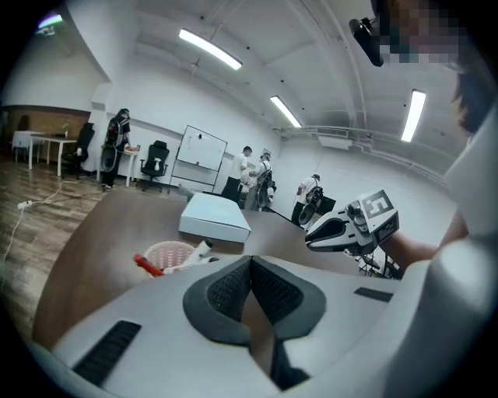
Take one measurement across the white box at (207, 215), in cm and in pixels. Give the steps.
Real size ≈ 23.9 cm
Edges: (184, 211), (247, 223)
Size in the image = √((247 - 184)² + (223 - 211)²) = 64 px
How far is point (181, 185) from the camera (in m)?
2.890
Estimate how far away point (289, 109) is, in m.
2.346
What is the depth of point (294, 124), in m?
2.875
